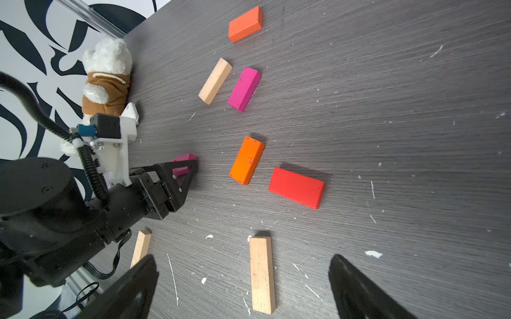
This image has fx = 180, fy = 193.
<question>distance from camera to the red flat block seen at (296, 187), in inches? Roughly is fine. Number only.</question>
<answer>8</answer>
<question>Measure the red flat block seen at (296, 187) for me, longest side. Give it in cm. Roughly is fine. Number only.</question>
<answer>6</answer>
